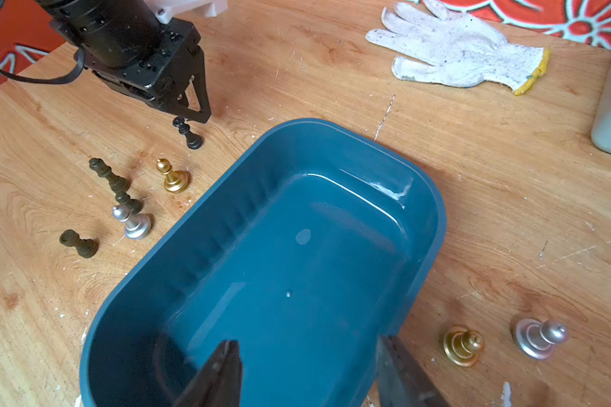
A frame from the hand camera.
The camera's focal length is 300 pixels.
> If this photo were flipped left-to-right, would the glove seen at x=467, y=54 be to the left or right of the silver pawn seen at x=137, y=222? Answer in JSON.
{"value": "left"}
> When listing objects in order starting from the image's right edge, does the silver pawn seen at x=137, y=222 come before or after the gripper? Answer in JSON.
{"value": "after"}
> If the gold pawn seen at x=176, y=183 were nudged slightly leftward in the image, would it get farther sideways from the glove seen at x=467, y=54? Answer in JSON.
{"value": "yes"}
